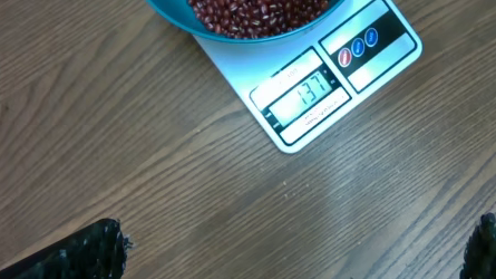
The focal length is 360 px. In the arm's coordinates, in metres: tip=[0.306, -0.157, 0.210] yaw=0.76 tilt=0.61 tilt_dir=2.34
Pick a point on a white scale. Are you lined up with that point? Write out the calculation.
White scale: pixel (385, 56)
Where the gripper would land if lowered straight down: (301, 191)
Error right in the image ~ 0.070 m
Error up in the image ~ 0.113 m
Image right, in the arm's axes = (cos(yaw), sin(yaw)) = (cos(0.76), sin(0.76)) = (0.725, 0.689)
Image up, in the arm's axes = (-sin(yaw), cos(yaw)) = (-0.689, 0.725)
Move = error right * image right + error up * image up = 0.070 * (0.725, 0.689) + 0.113 * (-0.689, 0.725) = (-0.027, 0.130) m
Goal = tip + move = (0.306, -0.157) + (-0.027, 0.130) = (0.279, -0.027) m
Distance to move = sqrt((-0.027)**2 + 0.130**2) = 0.133 m
Lined up (within 0.02 m)? 0.133 >= 0.02, so no
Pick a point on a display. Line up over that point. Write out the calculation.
Display: pixel (302, 88)
Where the gripper would land if lowered straight down: (301, 191)
Error right in the image ~ 0.000 m
Error up in the image ~ 0.084 m
Image right, in the arm's axes = (cos(yaw), sin(yaw)) = (cos(0.76), sin(0.76)) = (0.725, 0.689)
Image up, in the arm's axes = (-sin(yaw), cos(yaw)) = (-0.689, 0.725)
Move = error right * image right + error up * image up = 0.000 * (0.725, 0.689) + 0.084 * (-0.689, 0.725) = (-0.058, 0.061) m
Goal = tip + move = (0.306, -0.157) + (-0.058, 0.061) = (0.248, -0.096) m
Distance to move = sqrt((-0.058)**2 + 0.061**2) = 0.084 m
Already lined up (within 0.02 m)? 0.084 >= 0.02, so no
